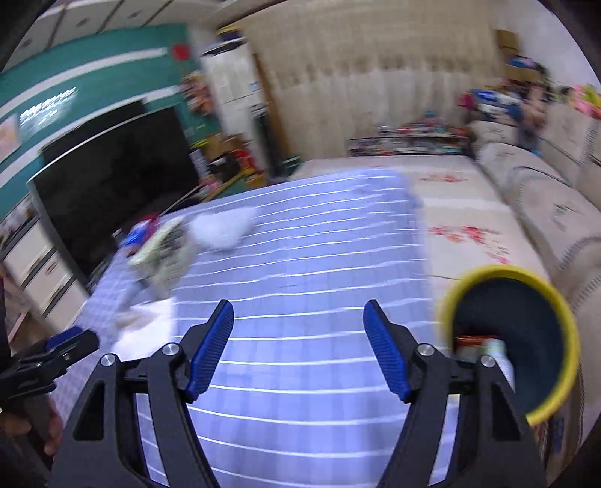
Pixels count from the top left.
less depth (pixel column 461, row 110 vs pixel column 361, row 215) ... pixel column 361, row 215
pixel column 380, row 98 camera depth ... 2.1 meters
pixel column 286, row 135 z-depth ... 2.7 meters
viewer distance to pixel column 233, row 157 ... 2.1 meters
